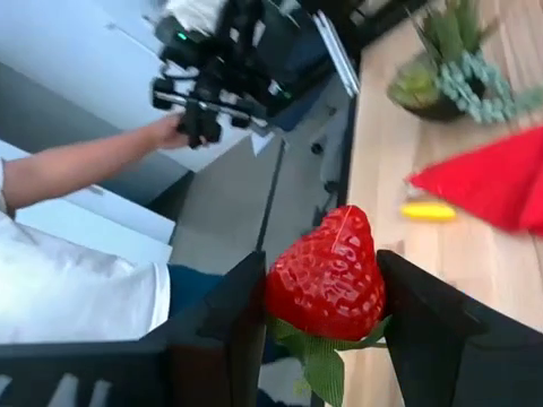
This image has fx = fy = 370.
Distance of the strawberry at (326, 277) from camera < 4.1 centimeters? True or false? false
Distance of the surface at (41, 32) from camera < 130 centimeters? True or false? false
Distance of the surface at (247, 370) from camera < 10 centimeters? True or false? true
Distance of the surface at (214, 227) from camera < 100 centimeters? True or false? false
